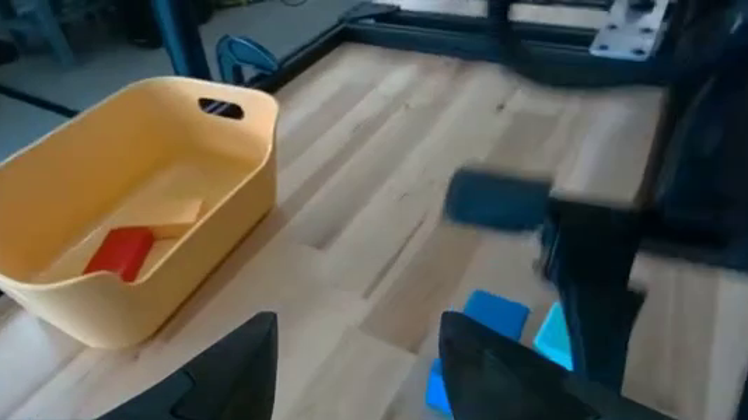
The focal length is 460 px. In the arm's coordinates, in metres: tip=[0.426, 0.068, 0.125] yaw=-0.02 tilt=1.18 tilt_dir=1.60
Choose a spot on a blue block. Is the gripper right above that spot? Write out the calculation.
Blue block: at (502, 314)
Going straight down, the gripper lands: below the picture
Gap right in the picture ≈ 0.070 m
Gap up in the picture ≈ 0.082 m
Picture right, in the arm's axes = (cos(yaw), sin(yaw)) = (cos(-0.02), sin(-0.02)) = (1.000, -0.020)
Picture up, in the arm's axes = (-sin(yaw), cos(yaw)) = (0.020, 1.000)
Move = gap right · picture right + gap up · picture up = 0.070 · (1.000, -0.020) + 0.082 · (0.020, 1.000) = (0.072, 0.081) m
Target = tip + move = (0.426, 0.068) + (0.072, 0.081) = (0.498, 0.149) m
Length of the move = √(0.072² + 0.081²) = 0.108 m
Lined up (within 0.02 m)? 0.108 ≥ 0.02, so no
